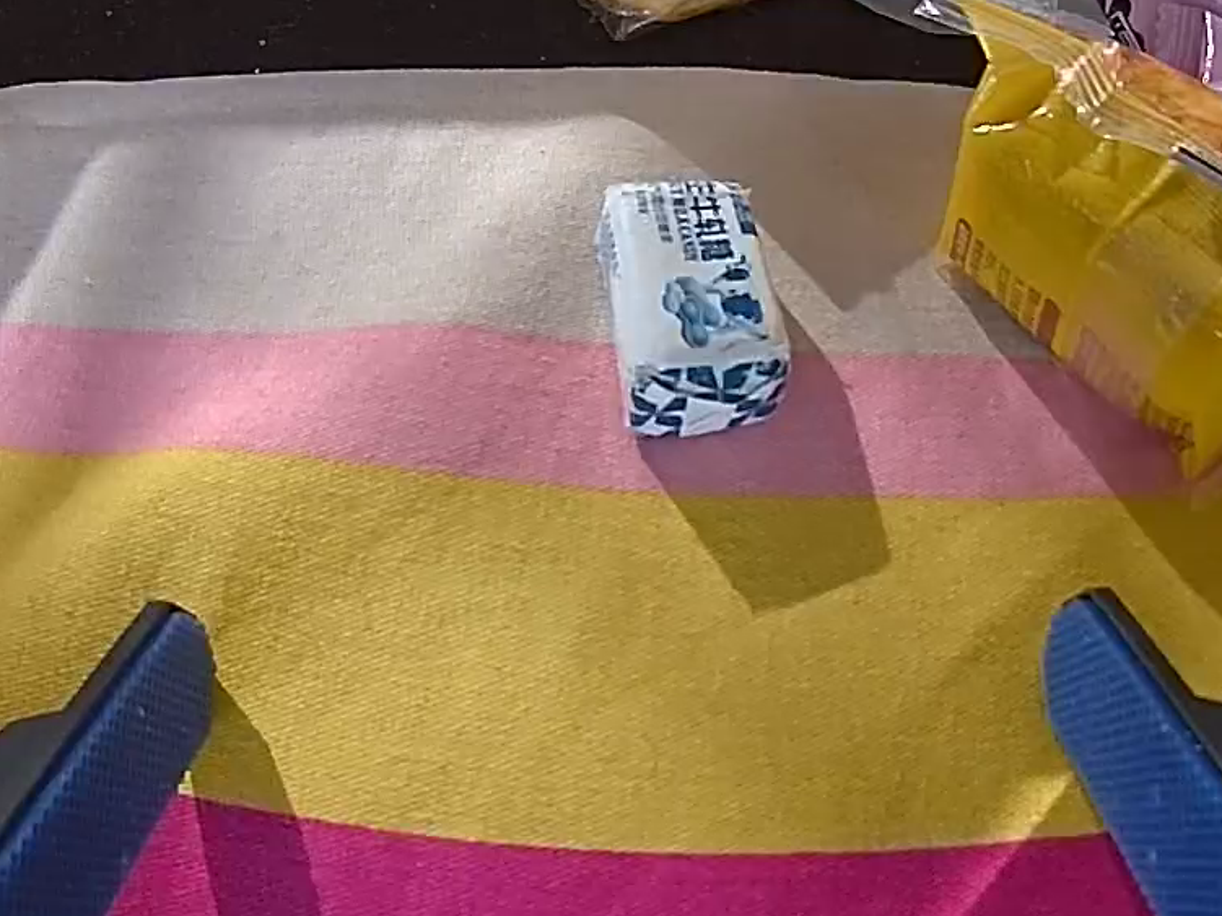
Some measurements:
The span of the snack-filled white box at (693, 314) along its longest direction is 3 centimetres.
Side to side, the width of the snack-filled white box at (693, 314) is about 2 centimetres.
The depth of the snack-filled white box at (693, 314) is 12 centimetres.
